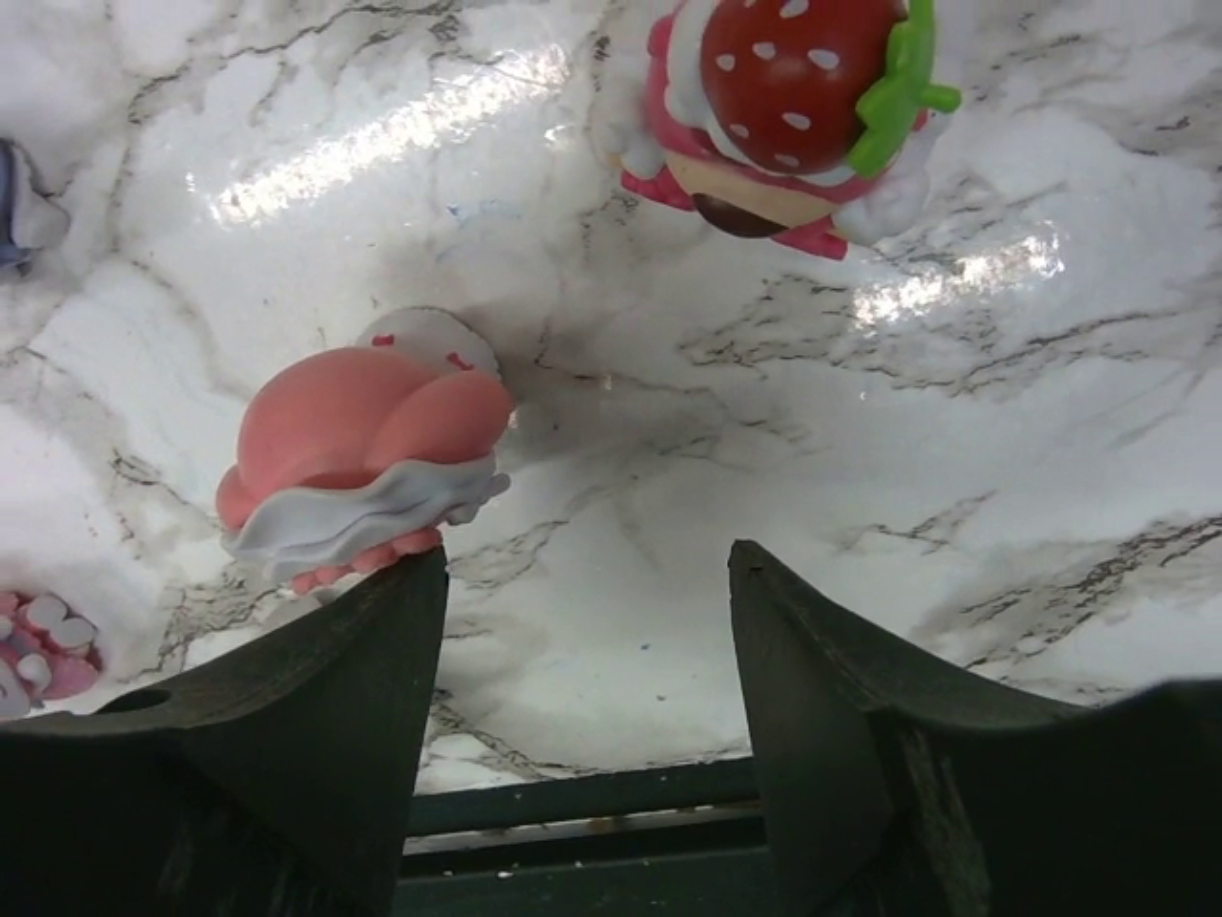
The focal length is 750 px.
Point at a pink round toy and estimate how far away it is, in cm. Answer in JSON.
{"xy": [367, 444], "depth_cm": 12.2}
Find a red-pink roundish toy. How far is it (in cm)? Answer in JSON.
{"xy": [783, 119], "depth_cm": 7.5}
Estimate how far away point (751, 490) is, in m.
0.170
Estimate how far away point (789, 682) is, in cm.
10.1
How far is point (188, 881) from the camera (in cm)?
6.3
